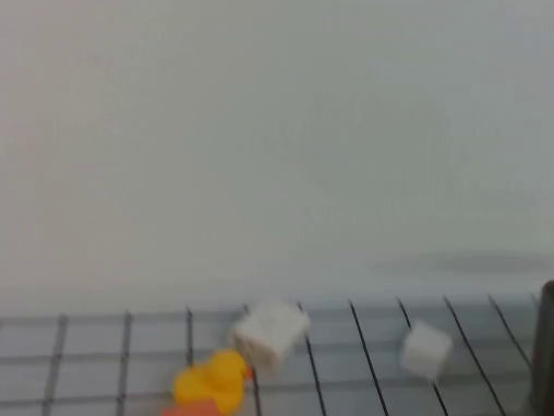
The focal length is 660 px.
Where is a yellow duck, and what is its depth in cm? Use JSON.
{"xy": [216, 380], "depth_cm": 49.5}
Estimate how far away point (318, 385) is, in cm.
55.2
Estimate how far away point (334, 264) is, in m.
0.62
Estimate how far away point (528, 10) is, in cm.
53.3
